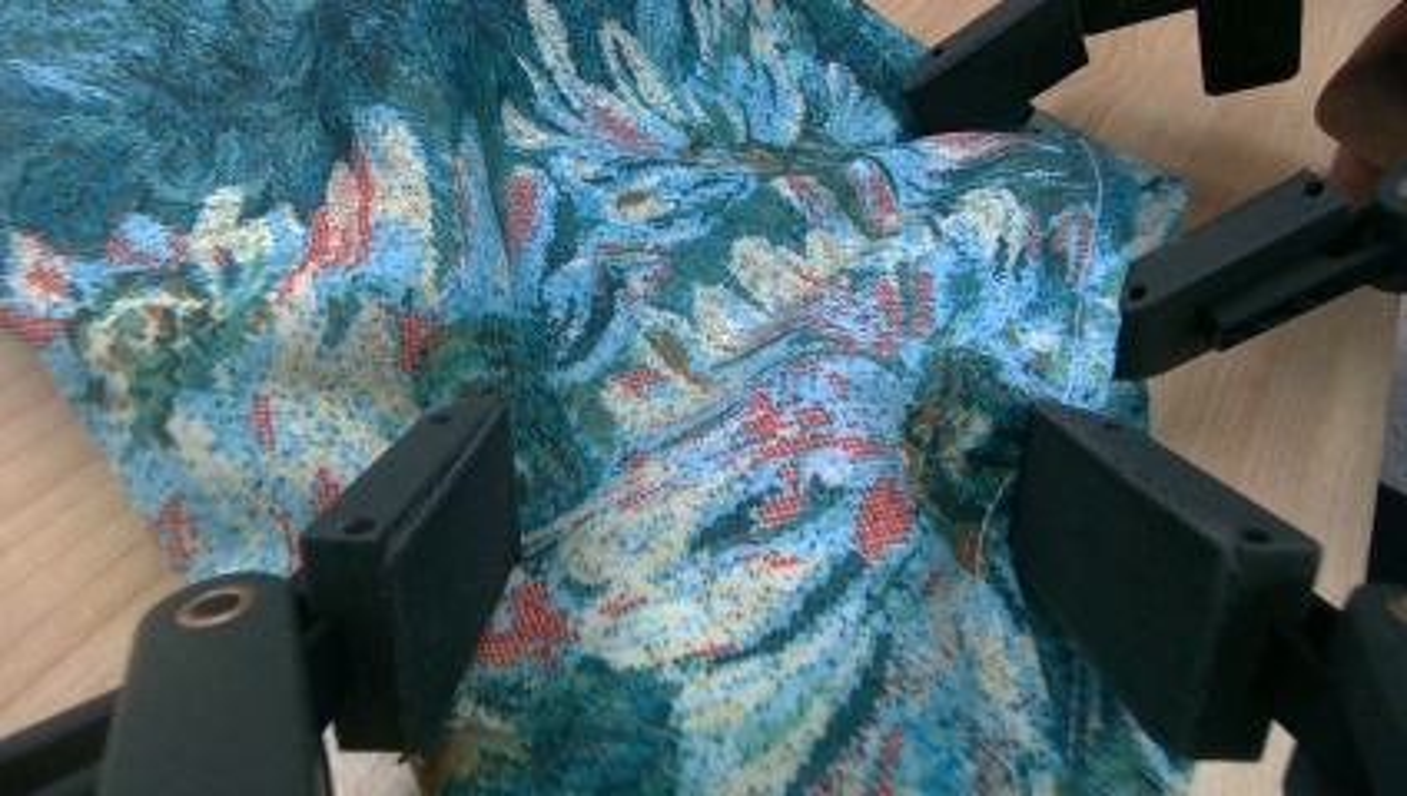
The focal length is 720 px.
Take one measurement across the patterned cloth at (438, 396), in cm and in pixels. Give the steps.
Physical span: about 13.4 cm
Endpoints: (68, 396), (1110, 396)
Span in the image = 1110 - 68 = 1042 px
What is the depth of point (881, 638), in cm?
6.9
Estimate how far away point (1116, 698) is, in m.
0.07
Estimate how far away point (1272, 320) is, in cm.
11.1
